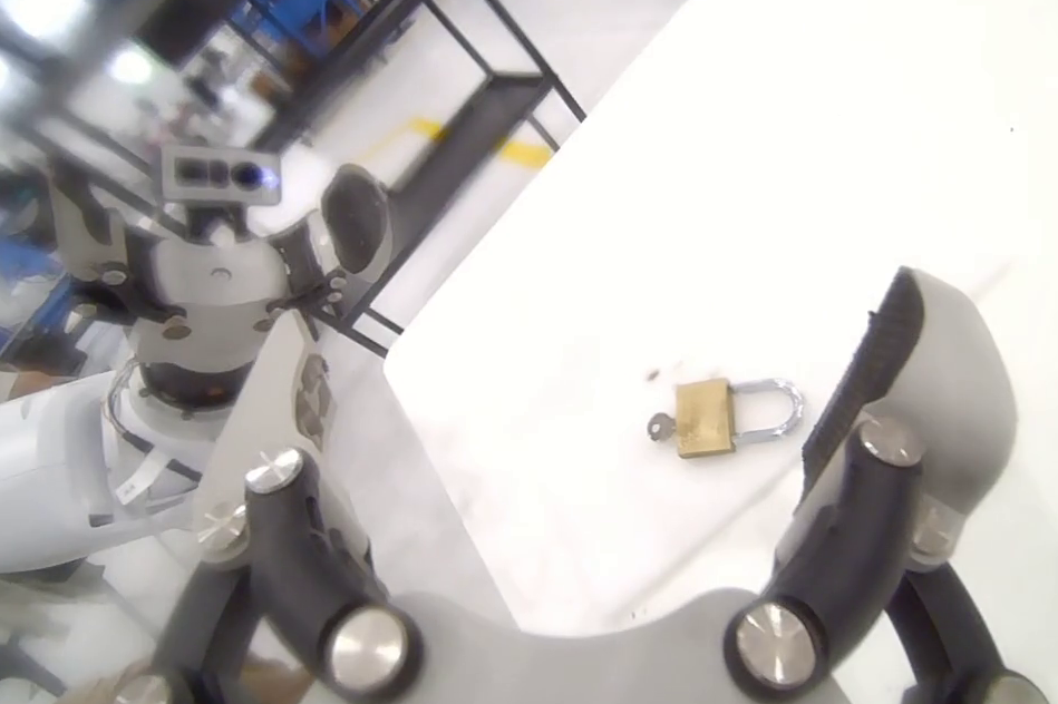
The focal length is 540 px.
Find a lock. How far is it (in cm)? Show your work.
Position in the image: (701, 420)
Edge pixels: (648, 424), (803, 406)
Span in pixels = √((803 − 648)² + (424 − 406)²) = 156 px
Actual span ≈ 9.7 cm
Depth = focal length × actual span ÷ span in pixels = 540 × 9.7 ÷ 156 = 33.6 cm
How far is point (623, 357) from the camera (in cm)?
40.1
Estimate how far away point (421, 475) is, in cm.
142.6
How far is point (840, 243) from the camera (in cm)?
34.6
